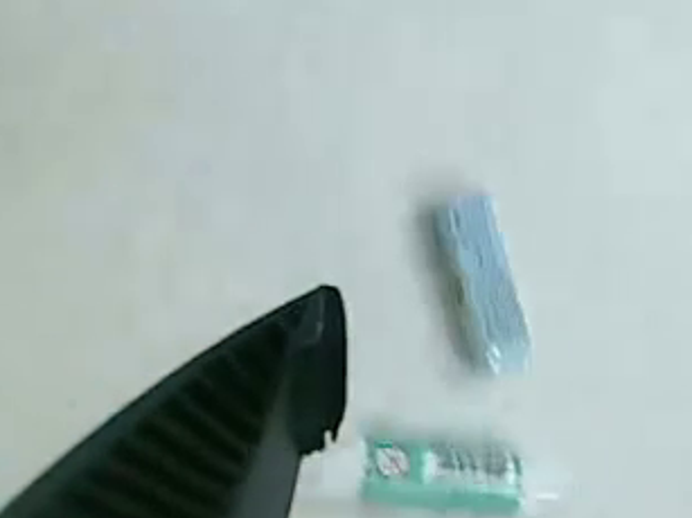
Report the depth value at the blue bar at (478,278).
0.342 meters
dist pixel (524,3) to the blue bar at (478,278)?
0.101 meters
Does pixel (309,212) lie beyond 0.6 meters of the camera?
no
